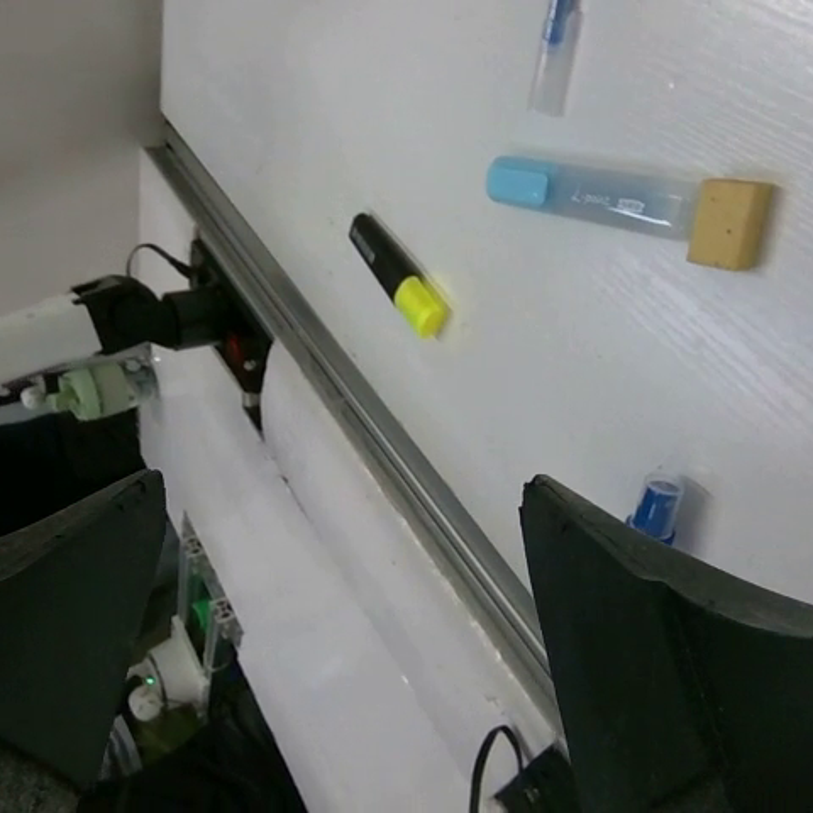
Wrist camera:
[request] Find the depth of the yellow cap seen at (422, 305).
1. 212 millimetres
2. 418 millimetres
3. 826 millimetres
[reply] 2. 418 millimetres
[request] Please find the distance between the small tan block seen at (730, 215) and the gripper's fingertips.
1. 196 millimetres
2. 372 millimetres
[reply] 1. 196 millimetres
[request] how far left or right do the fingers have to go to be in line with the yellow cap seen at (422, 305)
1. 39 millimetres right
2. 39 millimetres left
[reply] 1. 39 millimetres right
